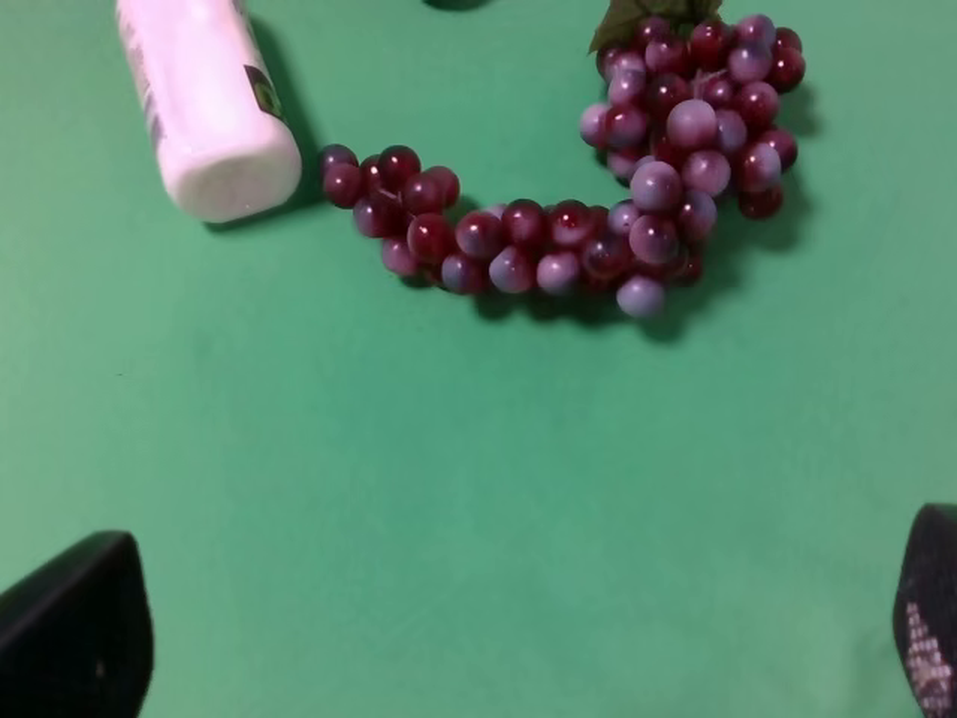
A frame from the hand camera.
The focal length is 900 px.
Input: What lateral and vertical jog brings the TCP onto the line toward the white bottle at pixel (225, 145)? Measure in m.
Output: You'd go 0.094 m left and 0.020 m up.
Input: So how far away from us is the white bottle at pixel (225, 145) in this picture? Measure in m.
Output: Somewhere near 0.320 m.
